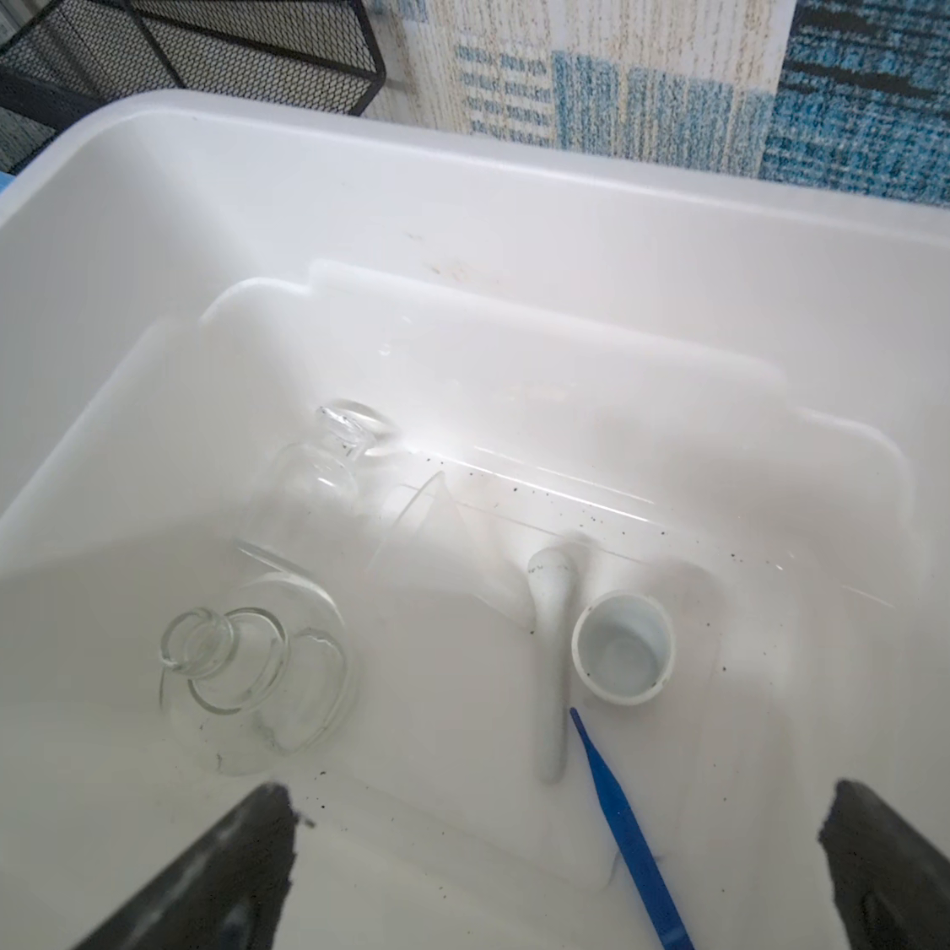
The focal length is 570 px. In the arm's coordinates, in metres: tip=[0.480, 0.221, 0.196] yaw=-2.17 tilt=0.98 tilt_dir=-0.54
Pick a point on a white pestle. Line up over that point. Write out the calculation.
White pestle: at (550, 571)
Going straight down, the gripper lands at: (594, 834)
Error right in the picture ≈ -0.018 m
Error up in the picture ≈ 0.111 m
Picture right, in the arm's axes = (cos(yaw), sin(yaw)) = (cos(-2.17), sin(-2.17)) = (-0.564, -0.826)
Picture up, in the arm's axes = (-sin(yaw), cos(yaw)) = (0.826, -0.564)
Move = error right × picture right + error up × picture up = -0.018 × (-0.564, -0.826) + 0.111 × (0.826, -0.564) = (0.102, -0.048) m
Target = tip + move = (0.480, 0.221) + (0.102, -0.048) = (0.582, 0.173) m
Length of the move = √(0.102² + (-0.048)²) = 0.113 m
Lined up to begin with (within 0.02 m)? 0.113 ≥ 0.02, so no
